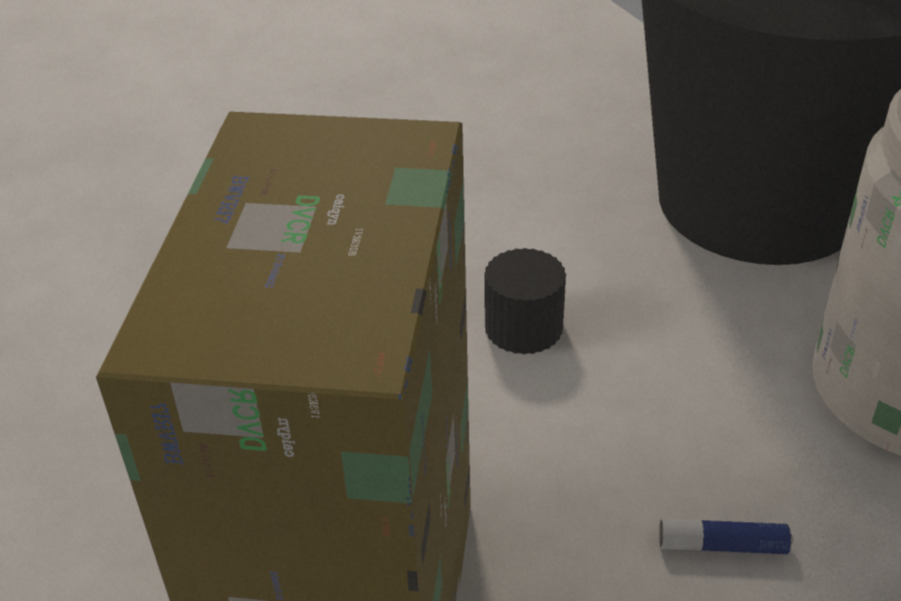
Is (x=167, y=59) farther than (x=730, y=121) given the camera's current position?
Yes

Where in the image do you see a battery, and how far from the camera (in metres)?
(725, 536), 0.390 metres

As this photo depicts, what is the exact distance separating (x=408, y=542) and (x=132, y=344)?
3.02 inches

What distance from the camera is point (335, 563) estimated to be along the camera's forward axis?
0.885 feet

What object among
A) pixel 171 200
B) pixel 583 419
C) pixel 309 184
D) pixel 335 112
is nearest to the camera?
pixel 309 184

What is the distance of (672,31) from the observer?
45.3 cm

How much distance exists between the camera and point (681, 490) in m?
0.418

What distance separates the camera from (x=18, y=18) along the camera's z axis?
0.712 metres

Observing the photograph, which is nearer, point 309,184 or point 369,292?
point 369,292

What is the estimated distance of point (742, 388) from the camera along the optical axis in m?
0.456

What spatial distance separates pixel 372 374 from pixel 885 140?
0.749 feet

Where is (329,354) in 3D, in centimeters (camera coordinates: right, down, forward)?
(-2.5, 1.1, 23.8)

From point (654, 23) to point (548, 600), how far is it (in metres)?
0.237

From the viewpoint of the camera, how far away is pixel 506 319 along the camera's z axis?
46.3cm

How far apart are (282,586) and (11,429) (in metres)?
0.217

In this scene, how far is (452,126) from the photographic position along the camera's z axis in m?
0.303

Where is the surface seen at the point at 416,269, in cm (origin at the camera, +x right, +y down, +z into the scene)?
(-0.8, -0.7, 25.8)

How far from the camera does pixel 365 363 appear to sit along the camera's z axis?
0.773ft
